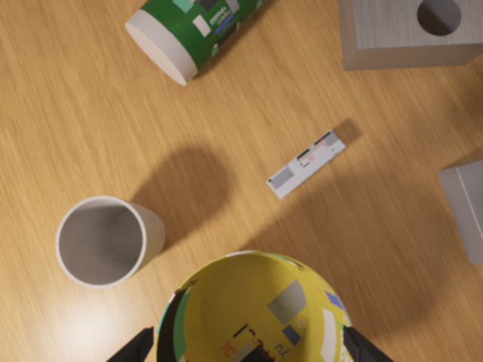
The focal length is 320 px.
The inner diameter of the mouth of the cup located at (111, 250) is 5.9 centimetres.
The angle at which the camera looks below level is 83°.
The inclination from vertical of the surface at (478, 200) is 90°.
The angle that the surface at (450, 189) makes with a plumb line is 0°.
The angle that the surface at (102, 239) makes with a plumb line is 6°.
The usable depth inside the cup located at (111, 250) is 6.9 centimetres.
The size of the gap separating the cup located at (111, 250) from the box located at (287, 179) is 9.9 centimetres.
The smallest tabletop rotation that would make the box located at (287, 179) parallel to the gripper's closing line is 38°.
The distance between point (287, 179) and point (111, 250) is 16.9 centimetres.
